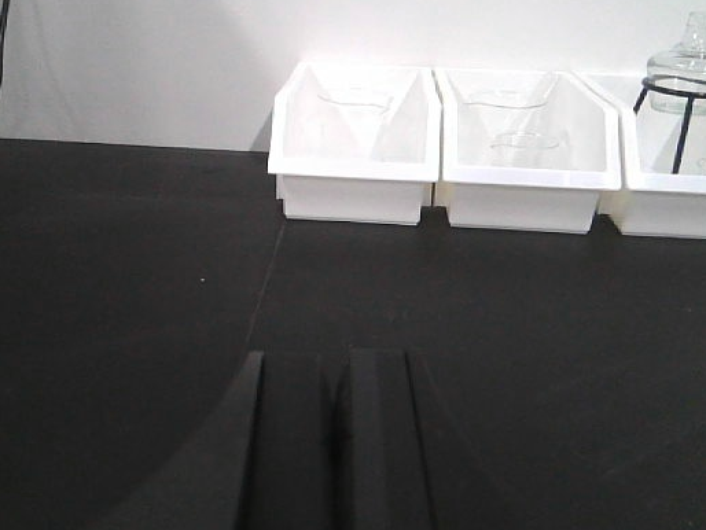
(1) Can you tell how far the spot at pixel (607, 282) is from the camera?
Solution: 559 mm
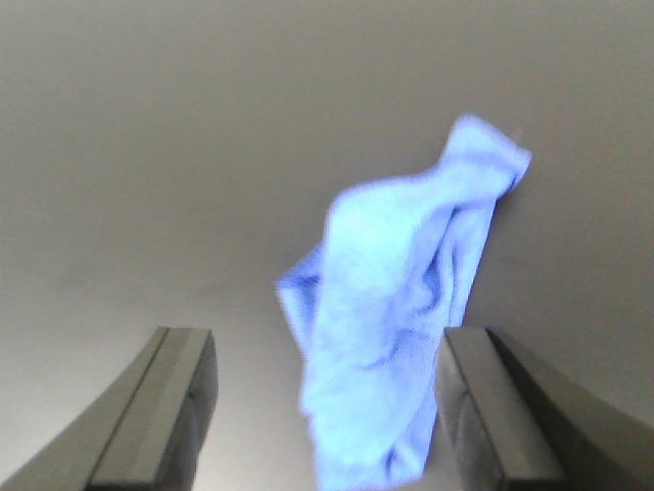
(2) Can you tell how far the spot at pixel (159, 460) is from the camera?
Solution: 73 mm
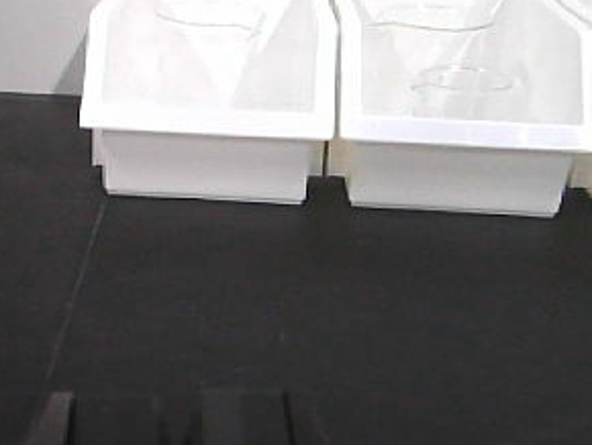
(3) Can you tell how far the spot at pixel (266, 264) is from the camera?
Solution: 570 mm
